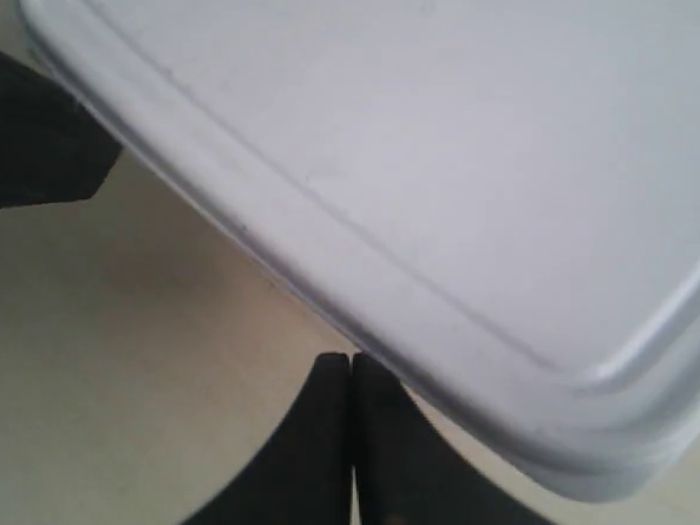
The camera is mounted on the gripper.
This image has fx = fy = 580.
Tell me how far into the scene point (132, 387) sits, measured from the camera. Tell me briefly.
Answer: Roughly 6.8 inches.
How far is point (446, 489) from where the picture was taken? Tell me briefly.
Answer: 2.8 inches.
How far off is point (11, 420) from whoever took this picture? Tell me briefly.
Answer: 6.8 inches or so.
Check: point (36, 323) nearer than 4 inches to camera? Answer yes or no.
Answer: no
